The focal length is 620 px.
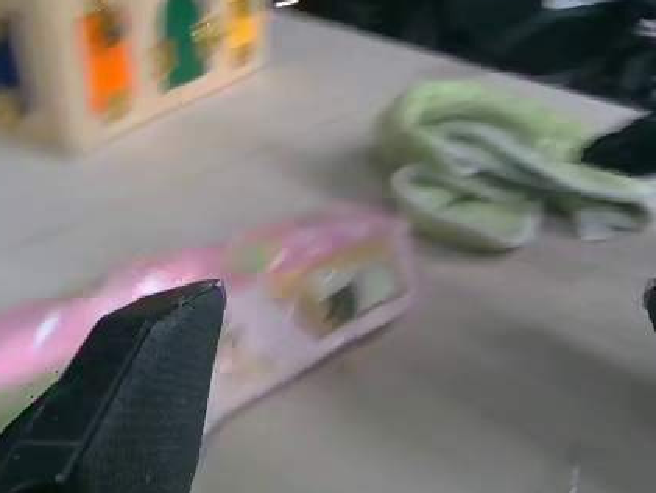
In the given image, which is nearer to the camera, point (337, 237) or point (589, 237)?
point (337, 237)

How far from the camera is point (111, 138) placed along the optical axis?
49.4 cm

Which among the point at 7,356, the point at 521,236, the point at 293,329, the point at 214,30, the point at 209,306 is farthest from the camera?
the point at 214,30

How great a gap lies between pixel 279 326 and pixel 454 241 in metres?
0.162

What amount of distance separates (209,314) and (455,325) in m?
0.238

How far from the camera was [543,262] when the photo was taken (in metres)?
0.374

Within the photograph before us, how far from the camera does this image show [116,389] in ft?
0.219

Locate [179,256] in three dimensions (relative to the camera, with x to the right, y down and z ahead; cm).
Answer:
(-6.1, 0.4, 26.0)

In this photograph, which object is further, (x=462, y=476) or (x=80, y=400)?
(x=462, y=476)

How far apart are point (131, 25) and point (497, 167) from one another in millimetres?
296

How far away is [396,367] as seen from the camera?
0.288 meters

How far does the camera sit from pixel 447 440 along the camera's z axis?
250mm

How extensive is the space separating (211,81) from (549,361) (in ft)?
1.387

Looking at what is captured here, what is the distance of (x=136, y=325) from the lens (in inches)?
3.07

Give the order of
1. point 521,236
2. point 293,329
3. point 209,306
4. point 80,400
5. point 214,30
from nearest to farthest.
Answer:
point 80,400 → point 209,306 → point 293,329 → point 521,236 → point 214,30

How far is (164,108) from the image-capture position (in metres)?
0.541

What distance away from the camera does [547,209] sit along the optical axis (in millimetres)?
438

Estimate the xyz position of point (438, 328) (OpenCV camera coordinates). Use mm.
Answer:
(57, 42, 314)

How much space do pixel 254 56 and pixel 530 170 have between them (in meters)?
0.343

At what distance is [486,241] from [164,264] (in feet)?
0.690

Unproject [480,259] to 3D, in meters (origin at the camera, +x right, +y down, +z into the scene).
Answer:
(0.094, 0.008, 0.374)

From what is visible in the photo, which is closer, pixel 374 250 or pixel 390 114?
pixel 374 250

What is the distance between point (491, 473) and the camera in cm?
23.5
